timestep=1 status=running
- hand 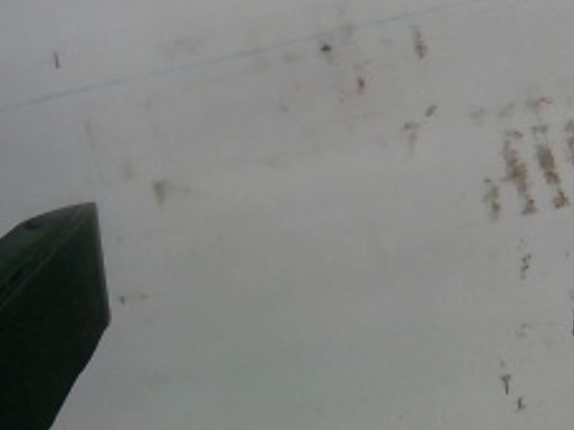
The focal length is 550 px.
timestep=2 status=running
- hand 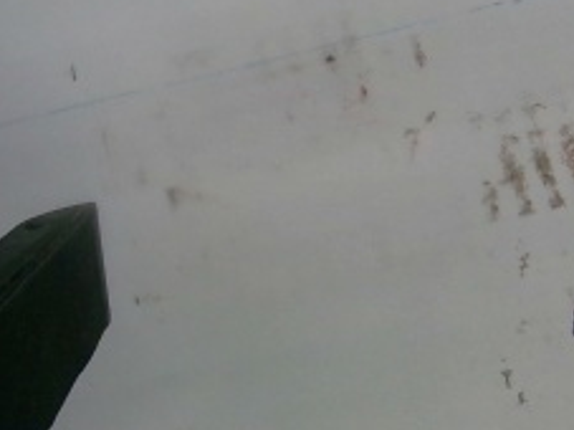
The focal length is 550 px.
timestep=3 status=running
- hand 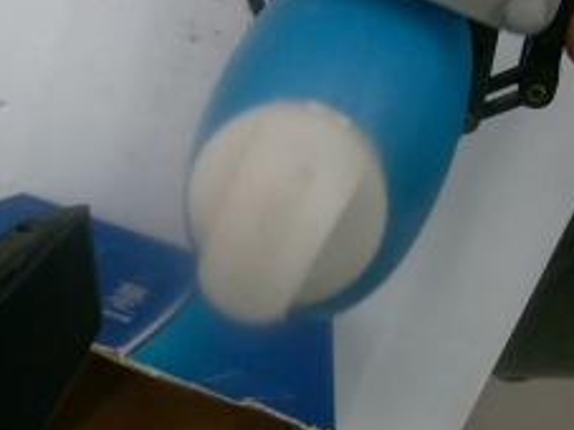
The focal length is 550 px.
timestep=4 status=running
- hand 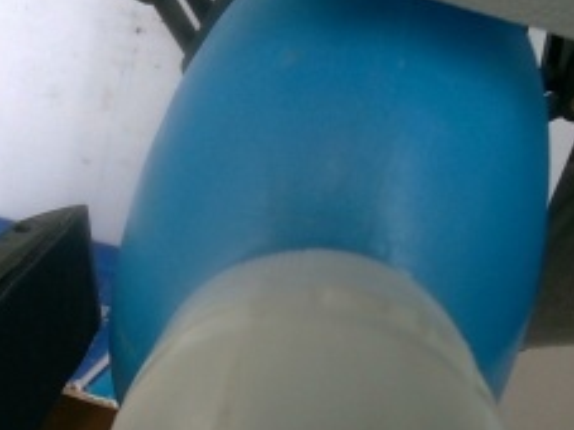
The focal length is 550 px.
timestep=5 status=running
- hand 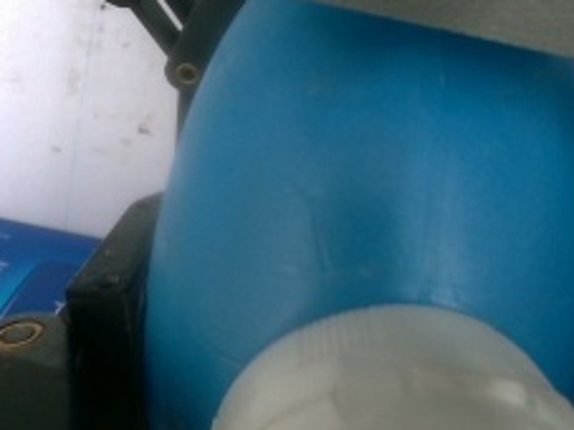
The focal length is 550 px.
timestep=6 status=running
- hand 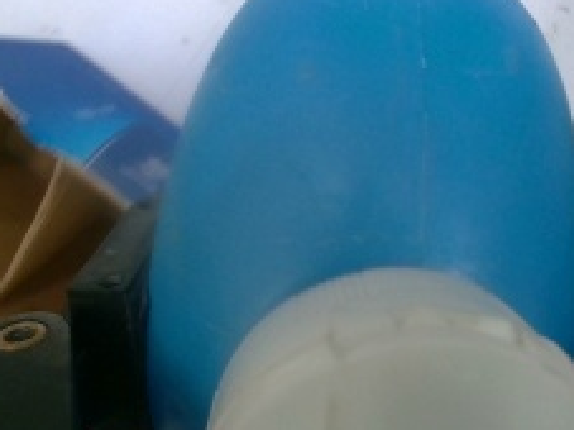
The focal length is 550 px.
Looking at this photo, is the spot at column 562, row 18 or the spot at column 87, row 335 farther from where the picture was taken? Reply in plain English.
The farther one is the spot at column 562, row 18.
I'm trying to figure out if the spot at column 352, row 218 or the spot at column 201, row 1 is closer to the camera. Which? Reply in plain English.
Pretty sure it's the spot at column 352, row 218.
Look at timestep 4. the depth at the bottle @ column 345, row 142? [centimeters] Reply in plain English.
Approximately 7.3 cm.
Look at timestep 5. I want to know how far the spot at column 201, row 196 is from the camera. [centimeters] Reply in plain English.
That's 7.6 cm.
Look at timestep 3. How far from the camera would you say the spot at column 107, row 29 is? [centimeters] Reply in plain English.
It's roughly 37.7 cm from the lens.
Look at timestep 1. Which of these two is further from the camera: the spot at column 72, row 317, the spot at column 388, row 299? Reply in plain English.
The spot at column 388, row 299 lies farther out.
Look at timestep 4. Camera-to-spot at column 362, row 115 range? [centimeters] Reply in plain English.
7.4 cm.
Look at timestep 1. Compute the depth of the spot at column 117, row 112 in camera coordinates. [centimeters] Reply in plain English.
Approximately 19.2 cm.
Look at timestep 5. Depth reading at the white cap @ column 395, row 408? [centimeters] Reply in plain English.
The camera is 5.1 cm from the white cap @ column 395, row 408.
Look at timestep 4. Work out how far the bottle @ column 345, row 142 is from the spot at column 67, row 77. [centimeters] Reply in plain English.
Roughly 33.0 cm in a straight line.
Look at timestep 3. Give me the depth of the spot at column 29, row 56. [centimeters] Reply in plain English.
Depth: 38.4 cm.
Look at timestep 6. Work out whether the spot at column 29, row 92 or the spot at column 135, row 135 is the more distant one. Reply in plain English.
It's the spot at column 135, row 135.
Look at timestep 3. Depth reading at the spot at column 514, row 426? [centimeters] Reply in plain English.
120.3 cm, roughly.
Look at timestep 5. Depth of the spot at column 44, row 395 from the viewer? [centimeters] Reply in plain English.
Depth: 6.3 cm.
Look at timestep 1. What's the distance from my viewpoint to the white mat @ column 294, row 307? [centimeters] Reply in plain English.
Looks like 20.1 cm.
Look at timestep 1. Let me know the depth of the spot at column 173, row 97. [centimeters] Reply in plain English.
That's 19.1 cm.
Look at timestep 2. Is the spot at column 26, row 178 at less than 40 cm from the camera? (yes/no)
yes
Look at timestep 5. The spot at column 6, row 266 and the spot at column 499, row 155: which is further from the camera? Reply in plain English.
Probably the spot at column 6, row 266.
